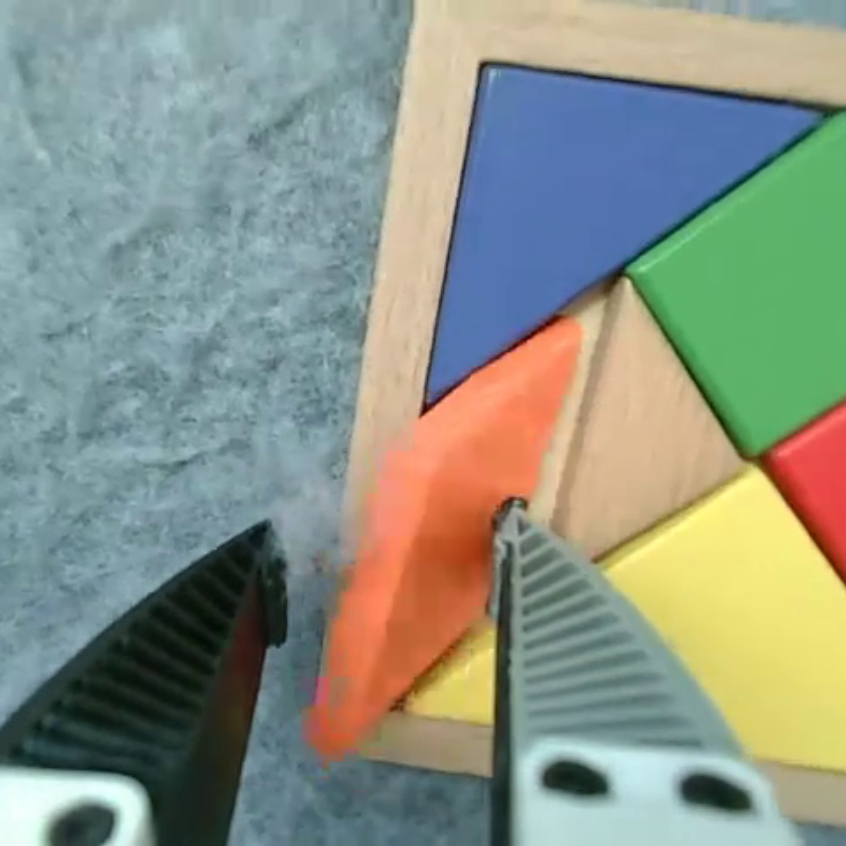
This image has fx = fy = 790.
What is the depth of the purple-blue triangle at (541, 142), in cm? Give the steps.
True size ≈ 3.4 cm
Opposite edges: (485, 66), (628, 260)
Apparent size = √((628 - 485)² + (260 - 66)²) = 241 px
Depth = focal length · true size / apparent size = 790 · 3.4 / 241 = 11.1 cm
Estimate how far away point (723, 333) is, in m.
0.115
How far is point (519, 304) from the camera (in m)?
0.118
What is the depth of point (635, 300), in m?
0.119
